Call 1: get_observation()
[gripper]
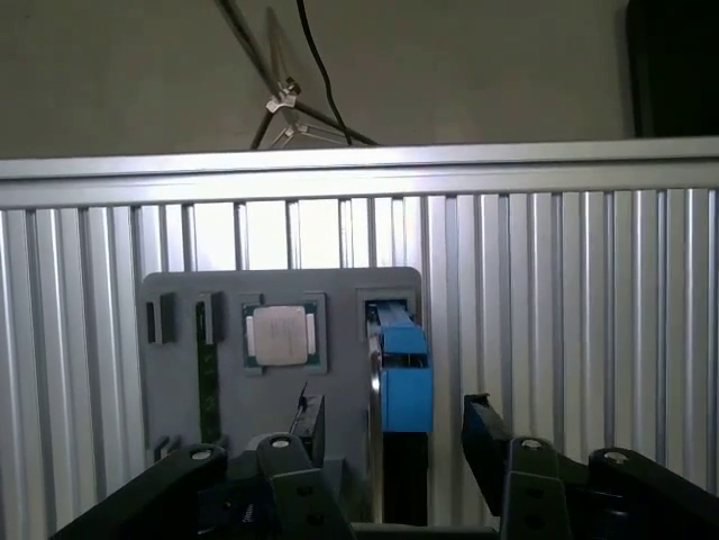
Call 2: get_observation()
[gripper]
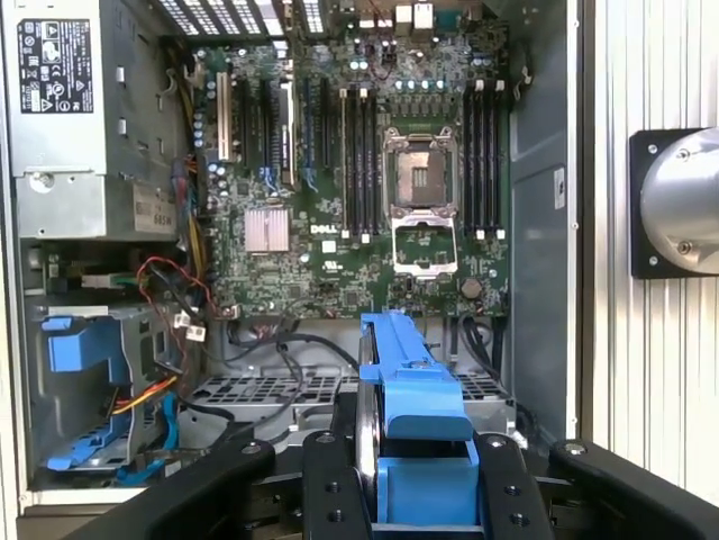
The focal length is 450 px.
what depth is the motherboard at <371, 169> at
About 18.3 in
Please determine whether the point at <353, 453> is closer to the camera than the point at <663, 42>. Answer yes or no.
Yes
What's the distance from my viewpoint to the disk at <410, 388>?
About 4.1 in
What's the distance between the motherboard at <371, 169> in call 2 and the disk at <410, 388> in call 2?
About 15.2 in
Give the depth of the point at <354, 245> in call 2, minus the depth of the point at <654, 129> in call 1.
-22.5 in
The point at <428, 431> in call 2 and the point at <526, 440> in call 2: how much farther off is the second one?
About 11.2 in
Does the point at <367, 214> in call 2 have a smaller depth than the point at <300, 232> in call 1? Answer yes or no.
No
